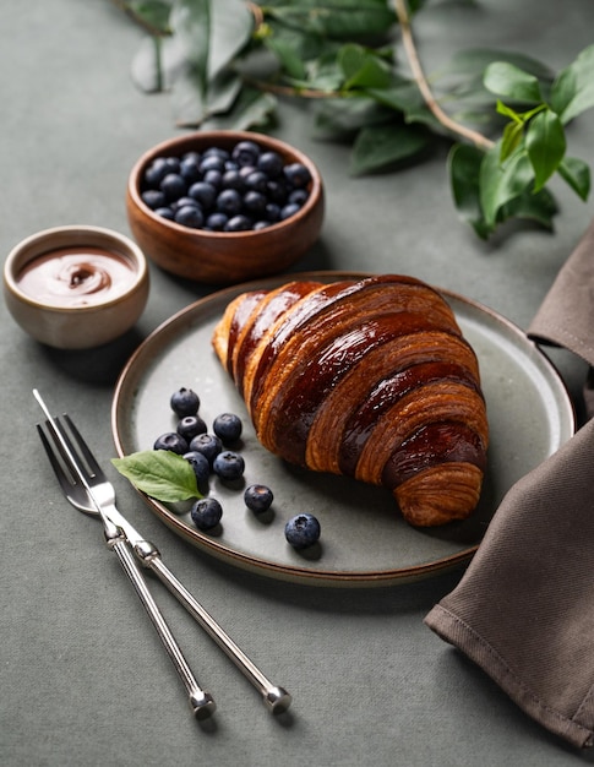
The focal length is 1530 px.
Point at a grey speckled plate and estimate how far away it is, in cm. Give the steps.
Position in the image: (341, 500)
Endpoints: (116, 445), (568, 438)
Size in the image = √((568 − 116)² + (445 − 438)²) = 452 px
Actual size ≈ 20.7 cm
Depth = focal length × actual size / size in the image = 1530 × 20.7 / 452 = 70.1 cm
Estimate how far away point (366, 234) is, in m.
0.859
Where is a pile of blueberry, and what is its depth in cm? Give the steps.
Position in the image: (225, 188)
Endpoints: (142, 189), (309, 186)
Size in the image = √((309 − 142)² + (189 − 186)²) = 167 px
Actual size ≈ 8.9 cm
Depth = focal length × actual size / size in the image = 1530 × 8.9 / 167 = 81.5 cm
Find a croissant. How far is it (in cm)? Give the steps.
Position in the image: (364, 387)
Endpoints: (234, 299), (484, 468)
Size in the image = √((484 − 234)² + (468 − 299)²) = 302 px
Actual size ≈ 13.3 cm
Depth = focal length × actual size / size in the image = 1530 × 13.3 / 302 = 67.4 cm
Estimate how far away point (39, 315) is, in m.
0.735
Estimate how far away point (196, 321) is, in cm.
76.7
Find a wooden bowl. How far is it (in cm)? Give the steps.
Position in the image: (224, 244)
Endpoints: (129, 215), (320, 227)
Size in the image = √((320 − 129)² + (227 − 215)²) = 191 px
Actual size ≈ 9.9 cm
Depth = focal length × actual size / size in the image = 1530 × 9.9 / 191 = 79.3 cm
